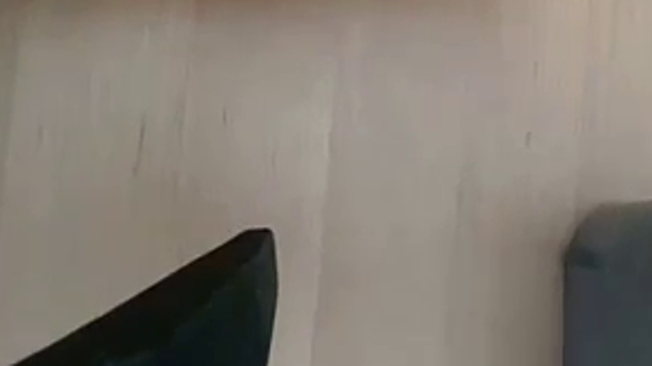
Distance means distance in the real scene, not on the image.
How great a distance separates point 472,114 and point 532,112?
0.079ft

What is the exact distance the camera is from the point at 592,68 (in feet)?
0.854

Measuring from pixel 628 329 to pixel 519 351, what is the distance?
0.044m

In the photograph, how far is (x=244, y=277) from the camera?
92 millimetres

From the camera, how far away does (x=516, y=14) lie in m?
0.254

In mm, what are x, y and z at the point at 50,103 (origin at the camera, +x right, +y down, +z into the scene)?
(-80, -24, 220)

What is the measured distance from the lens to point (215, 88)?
0.230 metres

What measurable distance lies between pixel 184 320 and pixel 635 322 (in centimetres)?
18.1

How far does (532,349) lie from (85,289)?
0.493ft

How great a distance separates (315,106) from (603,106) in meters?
0.110

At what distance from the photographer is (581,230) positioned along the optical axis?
0.257 meters

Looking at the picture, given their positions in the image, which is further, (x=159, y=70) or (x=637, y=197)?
(x=637, y=197)

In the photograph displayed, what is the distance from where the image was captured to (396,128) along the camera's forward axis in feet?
0.799

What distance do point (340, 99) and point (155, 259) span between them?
0.252ft

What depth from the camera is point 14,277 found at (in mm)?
218

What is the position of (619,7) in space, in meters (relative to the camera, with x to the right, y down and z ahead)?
(0.113, -0.067, 0.263)

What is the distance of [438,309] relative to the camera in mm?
247

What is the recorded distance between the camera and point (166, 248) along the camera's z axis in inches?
8.95

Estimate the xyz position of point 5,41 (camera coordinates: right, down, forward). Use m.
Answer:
(-0.091, -0.041, 0.217)
